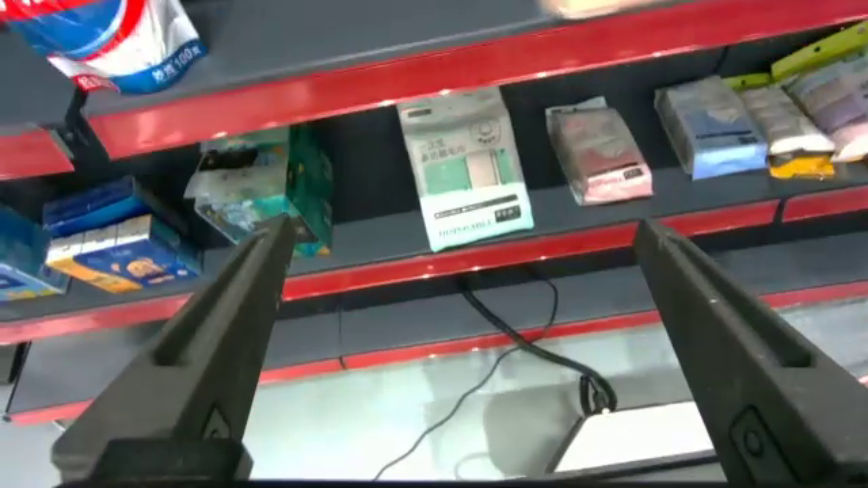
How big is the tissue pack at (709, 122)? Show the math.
Real size: about 17.3 cm
Edge pixels: (691, 83), (732, 172)
Size in the image = sqrt((732 - 691)^2 + (172 - 83)^2) = 98 px
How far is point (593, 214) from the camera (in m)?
0.73
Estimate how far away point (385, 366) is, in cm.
108.6
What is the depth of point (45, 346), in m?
1.10
